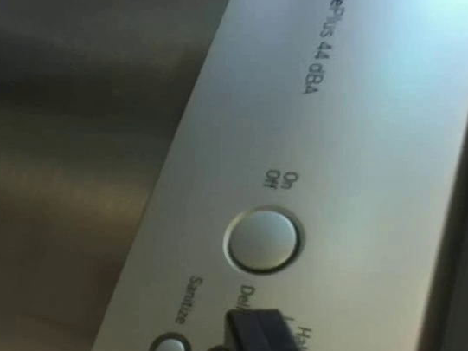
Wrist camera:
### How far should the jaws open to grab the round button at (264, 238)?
The round button at (264, 238): about 0.8 inches.

